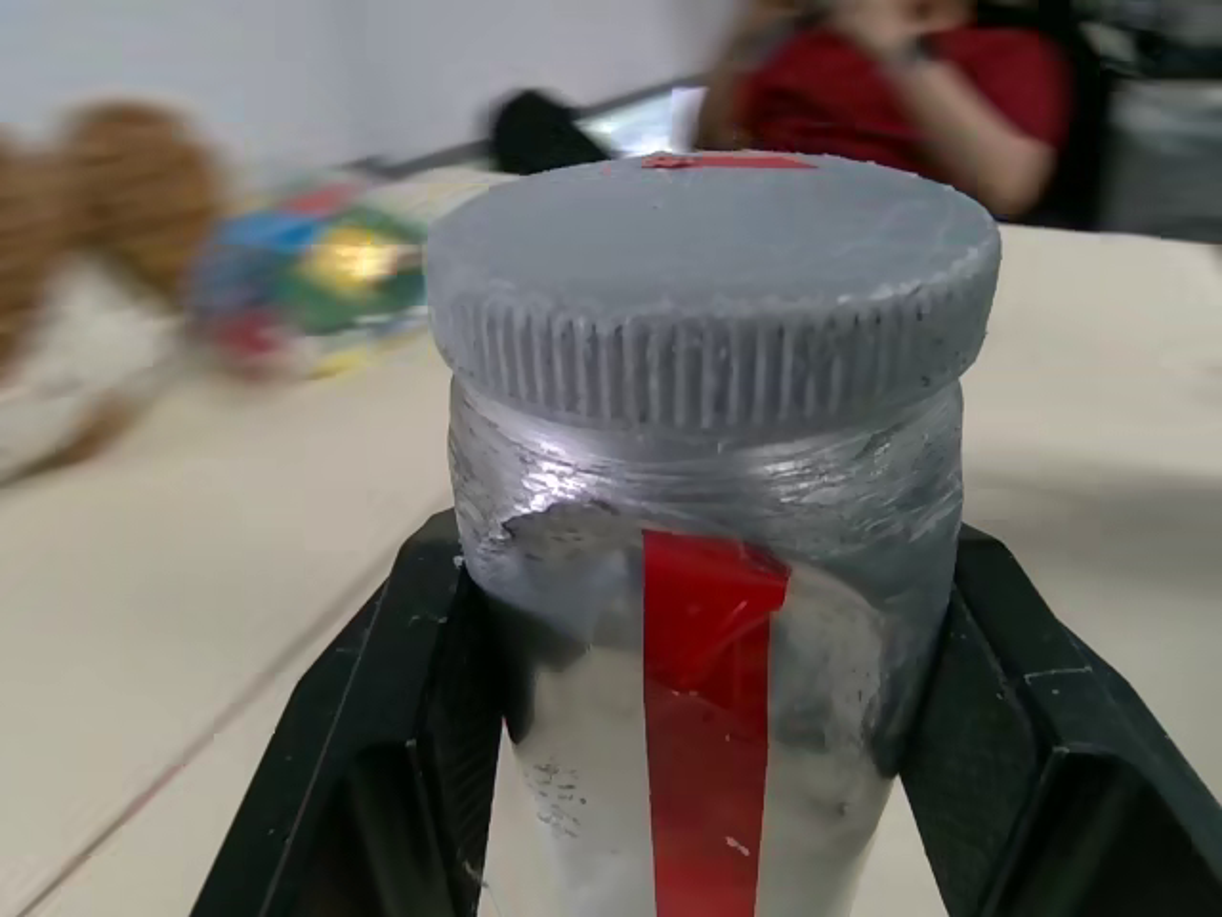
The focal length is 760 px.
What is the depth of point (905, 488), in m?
0.060
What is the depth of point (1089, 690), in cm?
6.0
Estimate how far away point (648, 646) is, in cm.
6.3
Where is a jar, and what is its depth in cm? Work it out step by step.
Pixel: (709, 726)
Edge pixels: (461, 535), (955, 535)
Size in pixels = 955 - 461 = 494 px
Real size: about 4.4 cm
Distance = focal length * real size / size in pixels = 760 * 4.4 / 494 = 6.8 cm
